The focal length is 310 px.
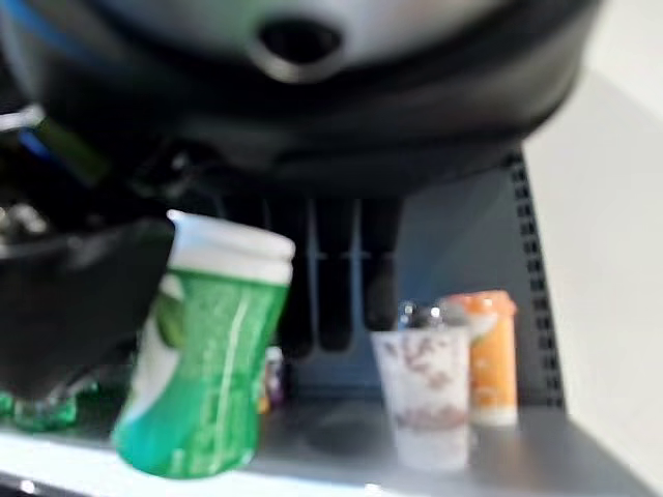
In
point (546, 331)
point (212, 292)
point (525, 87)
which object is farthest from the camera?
point (546, 331)

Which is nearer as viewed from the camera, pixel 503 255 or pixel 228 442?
pixel 228 442

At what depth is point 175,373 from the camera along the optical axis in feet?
0.243

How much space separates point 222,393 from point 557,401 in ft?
1.478

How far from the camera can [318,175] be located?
70 mm

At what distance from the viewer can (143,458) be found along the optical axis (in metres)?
0.075

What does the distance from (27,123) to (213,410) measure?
0.069 meters

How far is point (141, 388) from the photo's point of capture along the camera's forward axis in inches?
3.01

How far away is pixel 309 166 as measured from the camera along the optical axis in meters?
0.066

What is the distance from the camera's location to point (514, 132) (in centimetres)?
6.1

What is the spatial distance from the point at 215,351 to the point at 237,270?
20 millimetres

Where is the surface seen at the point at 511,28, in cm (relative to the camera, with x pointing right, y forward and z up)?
(2.5, 4.4, 3.2)

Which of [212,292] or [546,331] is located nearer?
[212,292]

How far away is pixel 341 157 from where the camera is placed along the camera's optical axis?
63 mm

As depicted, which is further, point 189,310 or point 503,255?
point 503,255

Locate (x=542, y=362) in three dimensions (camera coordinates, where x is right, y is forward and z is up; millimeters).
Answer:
(263, 388, -129)

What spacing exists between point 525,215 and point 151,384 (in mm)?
465

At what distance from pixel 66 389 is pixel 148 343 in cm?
1.7

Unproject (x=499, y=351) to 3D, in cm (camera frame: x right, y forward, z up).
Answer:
(17.6, 32.5, -9.6)

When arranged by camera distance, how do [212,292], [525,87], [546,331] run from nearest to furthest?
[525,87], [212,292], [546,331]

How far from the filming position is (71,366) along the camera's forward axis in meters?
0.064

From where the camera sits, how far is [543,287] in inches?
15.80

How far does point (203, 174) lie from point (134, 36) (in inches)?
1.12
